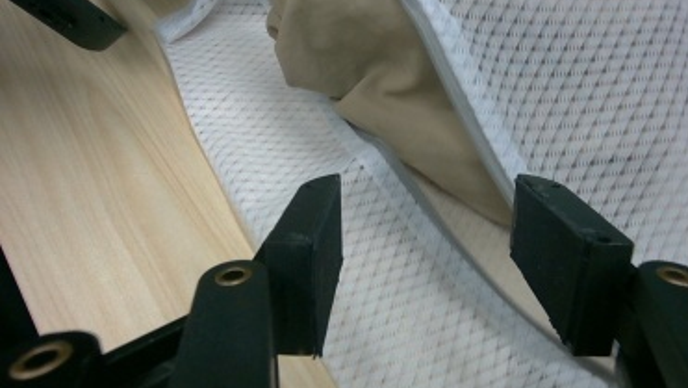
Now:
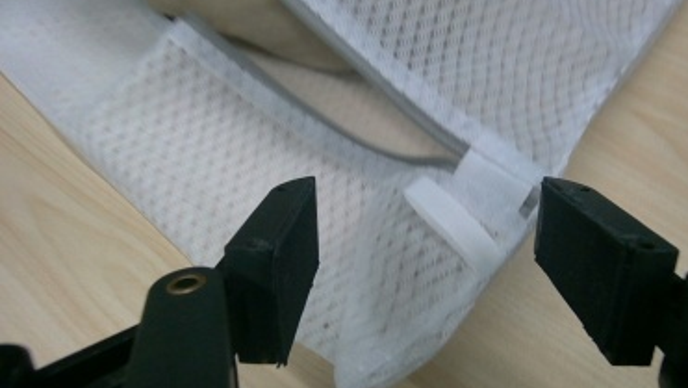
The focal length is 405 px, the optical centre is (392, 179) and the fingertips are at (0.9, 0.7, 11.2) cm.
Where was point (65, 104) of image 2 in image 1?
[249, 192]
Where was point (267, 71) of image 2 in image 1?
[435, 206]
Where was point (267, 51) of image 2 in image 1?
[441, 187]
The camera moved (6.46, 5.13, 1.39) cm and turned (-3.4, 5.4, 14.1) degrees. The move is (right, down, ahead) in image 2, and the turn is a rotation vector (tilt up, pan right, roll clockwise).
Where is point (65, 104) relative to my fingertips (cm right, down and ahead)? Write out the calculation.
Same point in image 1: (249, 192)
Lens distortion: small
Without the rotation = (249, 192) rotated by (3.4, -5.4, -14.1) degrees = (210, 209)
Shift in x = 210 - 65 = 145 px
Pixels from centre = 210 - 392 = -182 px
Depth = (focal length * move right - pixels from centre * move ahead) / shift = (405 * 6.46 - (-182) * 1.39) / 145 = (2616.3 - (-252.98)) / 145 = 2869.28 / 145 = 19.8 cm
Right of the camera ≈ -16.2 cm
Down from the camera ≈ -3.7 cm
From the fingertips = (right, down, depth) - fingertips = (-16.2, -3.7, 19.8) - (0.9, 0.7, 11.2) = (-17.1, -4.4, 8.6) cm
Is that point where the fingertips would close? no
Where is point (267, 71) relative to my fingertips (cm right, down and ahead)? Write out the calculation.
Same point in image 1: (435, 206)
Lens distortion: small
Without the rotation = (435, 206) rotated by (3.4, -5.4, -14.1) degrees = (399, 176)
Shift in x = 399 - 267 = 132 px
Pixels from centre = 399 - 392 = 7 px
Depth = (focal length * move right - pixels from centre * move ahead) / shift = (405 * 6.46 - 7 * 1.39) / 132 = (2616.3 - 9.73) / 132 = 2606.57 / 132 = 19.7 cm
Right of the camera = (x - centre x) * depth / focal length = (267 - 392) * 19.7 / 405 = -6.1 cm
Down from the camera = (y - centre y) * depth / focal length = (71 - 179) * 19.7 / 405 = -5.3 cm
From the fingertips = (right, down, depth) - fingertips = (-6.1, -5.3, 19.7) - (0.9, 0.7, 11.2) = (-7.0, -6.0, 8.5) cm
Is that point where the fingertips would close? no
